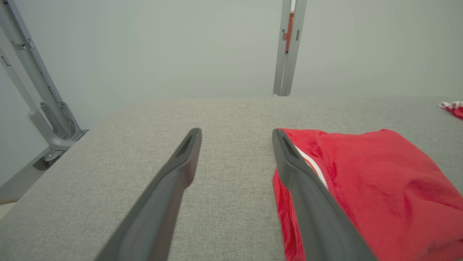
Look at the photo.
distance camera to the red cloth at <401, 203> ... 169 mm.
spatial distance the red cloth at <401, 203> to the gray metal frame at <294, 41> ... 647 mm.
